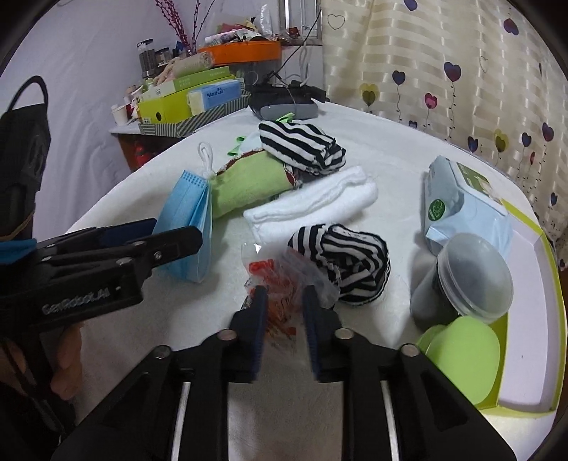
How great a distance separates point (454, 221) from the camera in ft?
0.450

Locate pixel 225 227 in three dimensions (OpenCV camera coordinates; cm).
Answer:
(-5.5, -1.0, 20.8)

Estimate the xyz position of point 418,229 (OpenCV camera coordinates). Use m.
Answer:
(0.144, -0.009, 0.200)

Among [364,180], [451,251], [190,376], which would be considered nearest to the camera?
[190,376]

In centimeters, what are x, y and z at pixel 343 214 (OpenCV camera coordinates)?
(4.5, -1.7, 15.7)

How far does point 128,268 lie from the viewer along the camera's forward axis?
0.069 m

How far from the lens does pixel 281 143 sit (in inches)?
5.83

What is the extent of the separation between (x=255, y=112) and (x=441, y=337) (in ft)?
1.538

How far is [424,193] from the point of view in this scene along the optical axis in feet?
0.793

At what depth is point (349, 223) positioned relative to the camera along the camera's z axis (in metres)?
0.208

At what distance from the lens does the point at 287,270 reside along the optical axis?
128 mm

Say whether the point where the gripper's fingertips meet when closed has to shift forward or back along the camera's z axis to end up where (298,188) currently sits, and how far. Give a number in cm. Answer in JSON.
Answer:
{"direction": "forward", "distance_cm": 3.4}

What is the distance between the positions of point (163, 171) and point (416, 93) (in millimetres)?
674

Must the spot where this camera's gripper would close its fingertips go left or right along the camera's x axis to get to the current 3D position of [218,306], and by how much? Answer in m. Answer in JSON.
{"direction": "left", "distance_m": 0.049}

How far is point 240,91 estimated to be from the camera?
19.44 inches

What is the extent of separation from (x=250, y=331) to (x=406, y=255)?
6.38 inches

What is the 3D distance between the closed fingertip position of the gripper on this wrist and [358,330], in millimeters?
61

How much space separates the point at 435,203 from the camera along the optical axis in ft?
0.591

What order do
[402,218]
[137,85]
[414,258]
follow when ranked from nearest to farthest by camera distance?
[414,258] → [402,218] → [137,85]

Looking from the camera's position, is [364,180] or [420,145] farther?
[420,145]

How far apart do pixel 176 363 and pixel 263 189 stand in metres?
0.136

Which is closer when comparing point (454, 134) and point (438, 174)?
point (438, 174)

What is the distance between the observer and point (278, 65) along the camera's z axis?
647 millimetres

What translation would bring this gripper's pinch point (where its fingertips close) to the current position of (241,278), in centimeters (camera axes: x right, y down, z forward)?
(-3.4, -0.4, 4.1)

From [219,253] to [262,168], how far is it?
82mm

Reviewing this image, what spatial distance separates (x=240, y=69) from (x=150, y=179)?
579 millimetres

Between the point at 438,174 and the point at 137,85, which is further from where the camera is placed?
the point at 137,85
